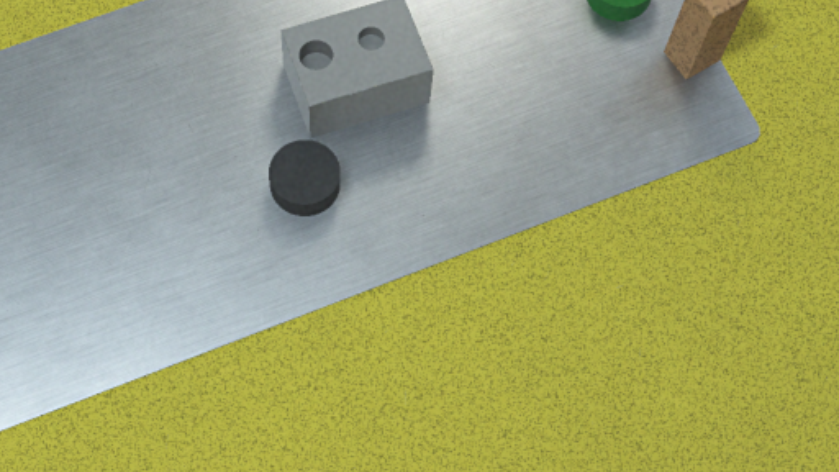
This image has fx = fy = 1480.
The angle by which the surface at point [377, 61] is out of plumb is 90 degrees.
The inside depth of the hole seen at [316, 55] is 1.7 cm.
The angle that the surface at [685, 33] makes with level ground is 90 degrees.
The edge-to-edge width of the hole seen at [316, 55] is 2.4 cm.
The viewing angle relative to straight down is 23 degrees.
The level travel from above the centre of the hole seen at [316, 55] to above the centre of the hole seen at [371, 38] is 4.0 cm.
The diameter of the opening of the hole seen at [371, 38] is 1.9 cm.
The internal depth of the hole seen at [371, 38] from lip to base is 1.0 cm.
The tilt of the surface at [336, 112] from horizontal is 90 degrees.
